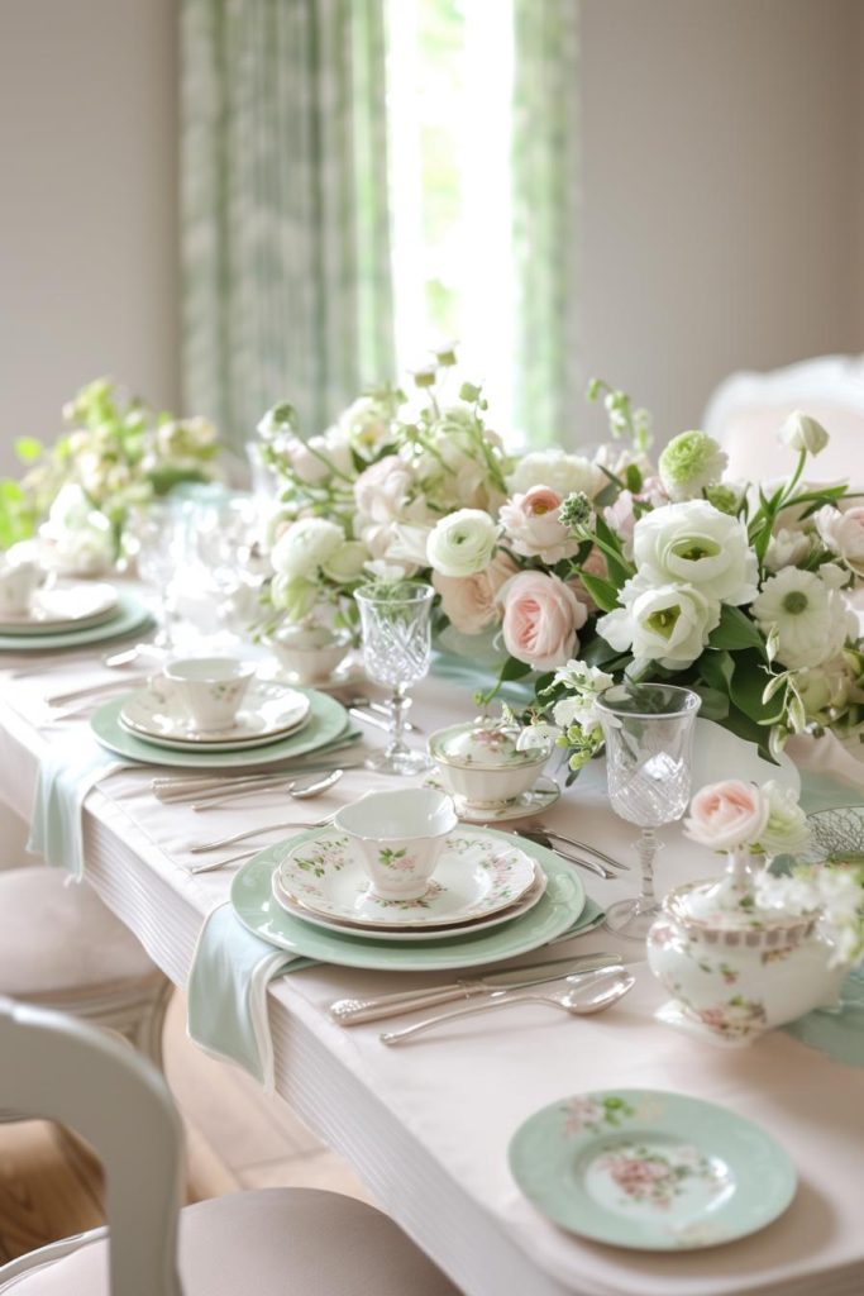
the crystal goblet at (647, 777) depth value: 1.81 metres
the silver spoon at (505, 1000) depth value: 1.72 metres
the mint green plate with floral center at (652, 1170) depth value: 1.51 metres
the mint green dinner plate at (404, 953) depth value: 1.76 metres
